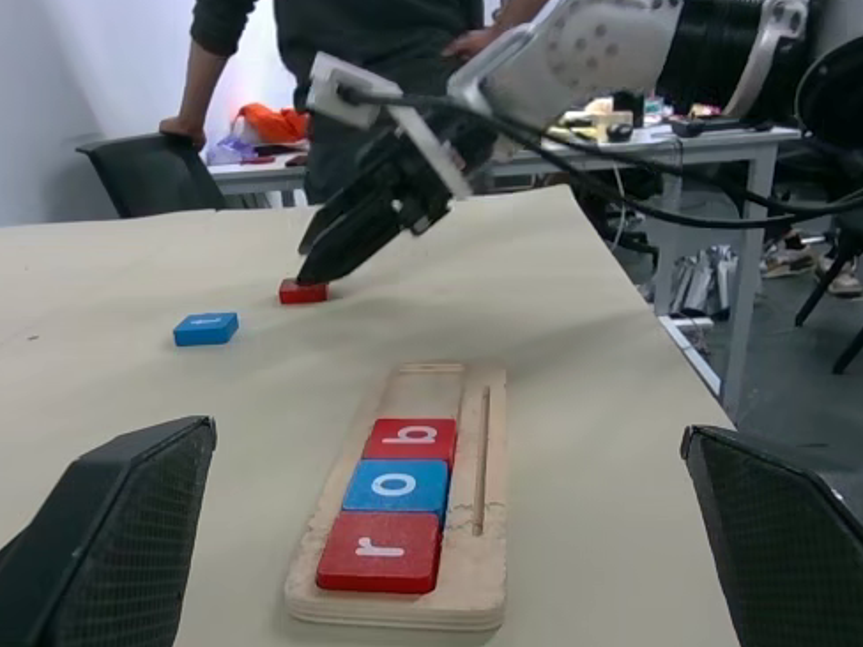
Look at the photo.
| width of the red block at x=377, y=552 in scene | 0.031 meters |
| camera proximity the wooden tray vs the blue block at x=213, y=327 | the wooden tray |
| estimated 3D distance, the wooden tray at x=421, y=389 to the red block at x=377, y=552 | 0.113 meters |
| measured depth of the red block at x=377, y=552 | 0.188 meters |
